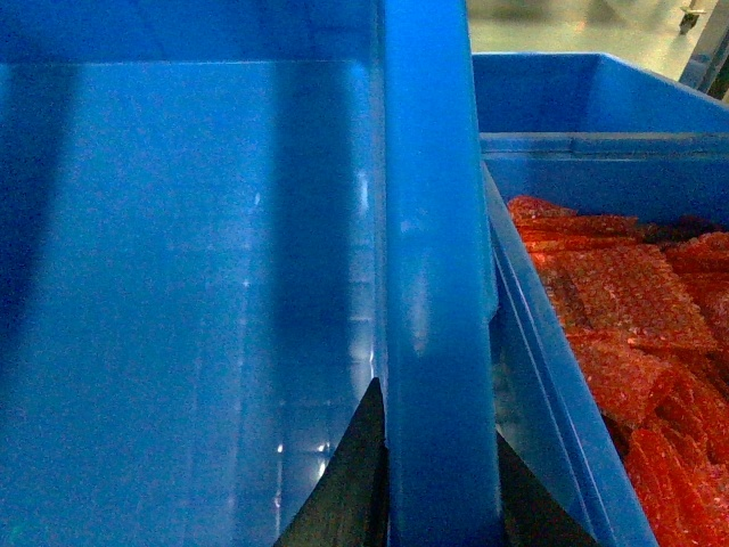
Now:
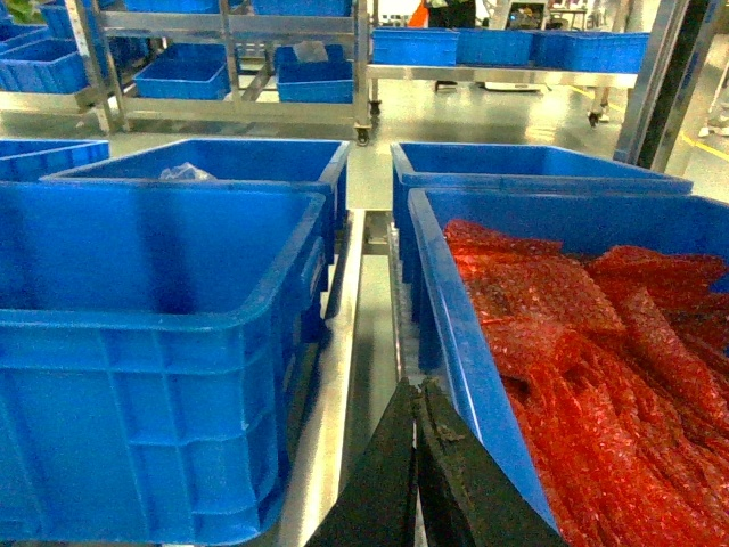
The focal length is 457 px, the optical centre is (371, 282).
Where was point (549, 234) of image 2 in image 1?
[620, 202]
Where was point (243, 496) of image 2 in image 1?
out of view
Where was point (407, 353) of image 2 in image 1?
hidden
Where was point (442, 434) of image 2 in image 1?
on the gripper
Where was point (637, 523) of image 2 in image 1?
out of view
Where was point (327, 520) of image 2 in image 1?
on the gripper
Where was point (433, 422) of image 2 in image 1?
on the gripper
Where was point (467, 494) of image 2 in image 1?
on the gripper
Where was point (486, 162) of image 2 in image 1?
[531, 79]
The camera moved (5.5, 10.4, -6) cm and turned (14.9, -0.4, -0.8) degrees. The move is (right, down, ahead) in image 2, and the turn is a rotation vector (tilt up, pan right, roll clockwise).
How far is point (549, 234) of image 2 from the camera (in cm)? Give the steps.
In image 1: (620, 202)
Lens distortion: small
Corrected for the turn = (620, 202) rotated by (-14.9, 0.4, 0.8) degrees = (622, 325)
Parallax in y = 325 - 234 = 91 px
Pixels from centre = 325 - 282 = 43 px
Depth = (focal length * move down - pixels from centre * move ahead) / parallax = (457 * 10.4 - 43 * (-6)) / 91 = (4752.8 - (-258)) / 91 = 5010.8 / 91 = 55.1 cm
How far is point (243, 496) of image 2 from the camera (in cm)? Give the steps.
In image 1: out of view, so can't triangulate
Estimated depth ~ 27.8 cm
